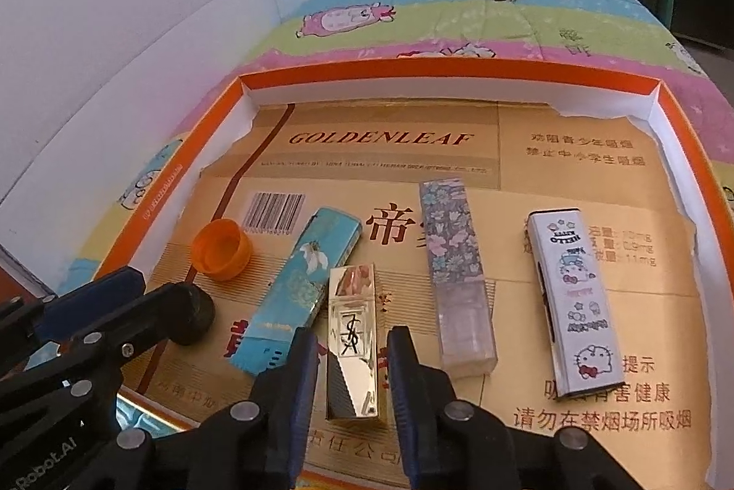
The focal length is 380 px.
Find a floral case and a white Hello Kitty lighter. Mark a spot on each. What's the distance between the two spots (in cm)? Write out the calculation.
Floral case: pixel (452, 260), depth: about 13.7 cm
White Hello Kitty lighter: pixel (575, 303), depth: about 12.3 cm
Difference across the image: about 4.9 cm
Depth difference = 13.7 - 12.3 = 1.4 cm
Straight-line distance = sqrt(difference across the image^2 + depth difference^2) = sqrt(4.9^2 + 1.4^2) = 5.1 cm
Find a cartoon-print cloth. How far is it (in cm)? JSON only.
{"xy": [483, 7], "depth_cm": 34.5}
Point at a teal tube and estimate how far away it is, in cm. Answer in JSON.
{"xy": [300, 291], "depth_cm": 15.3}
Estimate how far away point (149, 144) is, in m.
0.293
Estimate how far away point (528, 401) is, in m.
0.119
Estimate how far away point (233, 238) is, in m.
0.181
